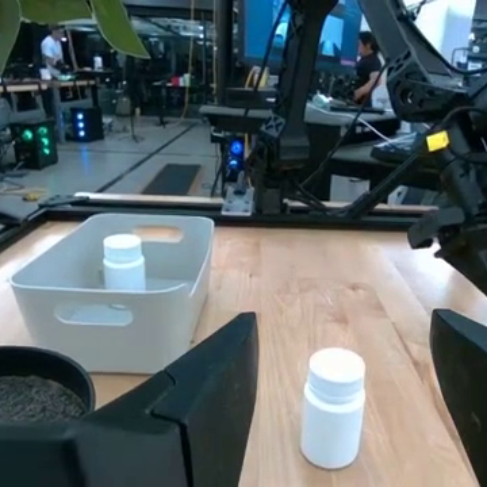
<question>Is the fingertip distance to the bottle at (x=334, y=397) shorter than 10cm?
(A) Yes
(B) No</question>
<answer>(B) No</answer>
